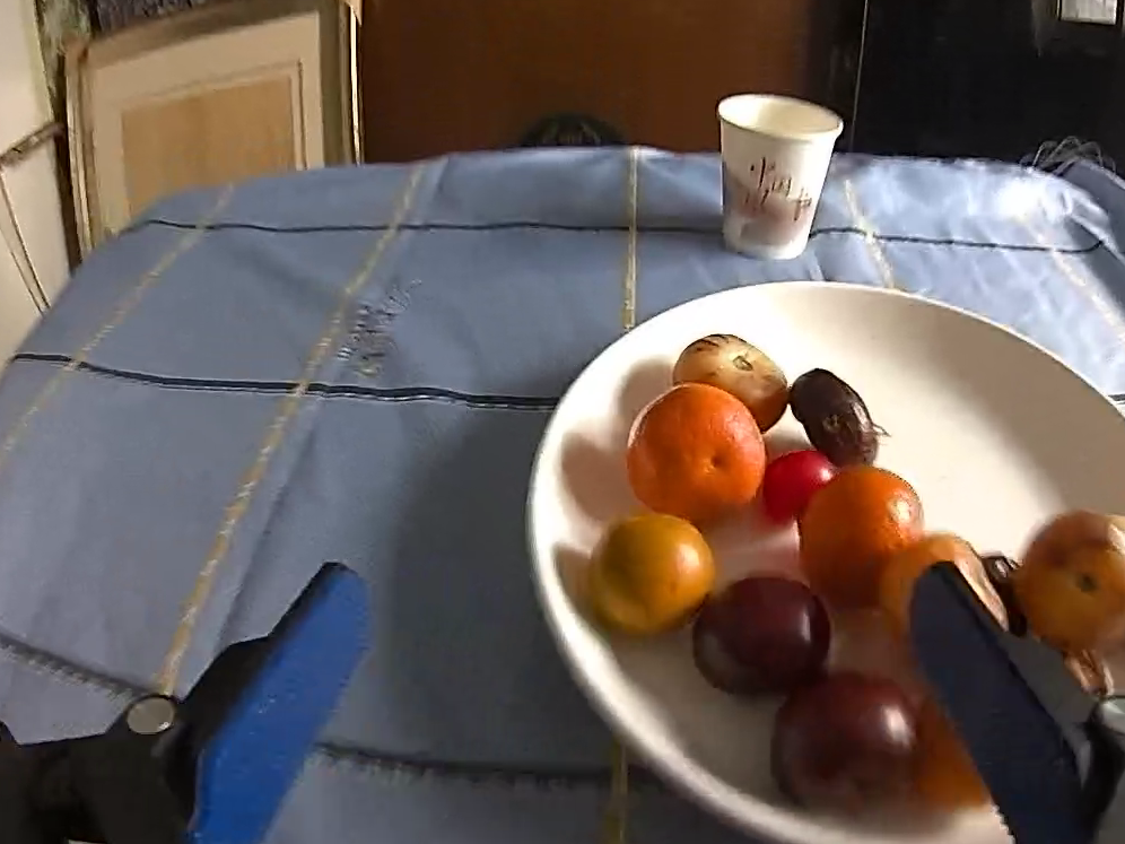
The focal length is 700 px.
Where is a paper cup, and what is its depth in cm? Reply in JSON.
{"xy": [775, 189], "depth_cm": 37.8}
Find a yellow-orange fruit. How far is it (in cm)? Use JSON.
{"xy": [652, 575], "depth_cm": 19.2}
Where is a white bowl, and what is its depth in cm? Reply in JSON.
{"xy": [1043, 382], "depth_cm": 28.5}
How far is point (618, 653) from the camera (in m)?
0.191
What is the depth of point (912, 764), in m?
0.151
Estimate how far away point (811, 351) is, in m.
0.312
